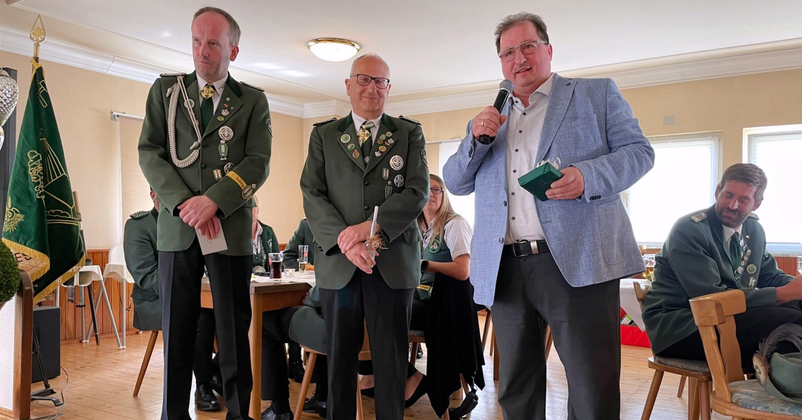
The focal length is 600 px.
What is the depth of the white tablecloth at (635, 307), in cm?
303.9
